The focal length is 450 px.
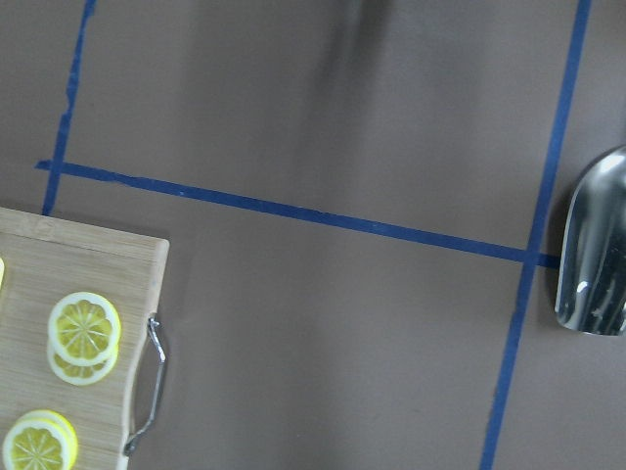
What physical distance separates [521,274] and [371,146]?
0.518 ft

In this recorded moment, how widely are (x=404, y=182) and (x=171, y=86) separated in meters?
0.210

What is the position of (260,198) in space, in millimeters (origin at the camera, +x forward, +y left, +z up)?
(375, 44, 29)

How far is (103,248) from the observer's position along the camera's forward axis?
1.208 feet

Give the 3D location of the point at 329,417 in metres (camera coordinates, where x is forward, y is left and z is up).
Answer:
(0.371, -0.012, -0.151)

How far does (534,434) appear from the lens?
1.177ft

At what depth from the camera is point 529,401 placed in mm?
359

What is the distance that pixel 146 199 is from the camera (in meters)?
0.382

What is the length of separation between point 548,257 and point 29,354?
0.427 meters

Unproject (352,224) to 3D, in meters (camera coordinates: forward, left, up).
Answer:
(0.370, -0.031, 0.007)

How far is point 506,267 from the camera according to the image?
361 mm

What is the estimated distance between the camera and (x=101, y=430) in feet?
1.207

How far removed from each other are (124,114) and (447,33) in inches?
10.85

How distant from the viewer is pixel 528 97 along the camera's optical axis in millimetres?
360

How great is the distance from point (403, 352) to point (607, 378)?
160mm

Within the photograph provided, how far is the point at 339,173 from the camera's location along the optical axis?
1.216 feet

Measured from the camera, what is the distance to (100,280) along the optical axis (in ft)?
1.206

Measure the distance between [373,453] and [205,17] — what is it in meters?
0.387
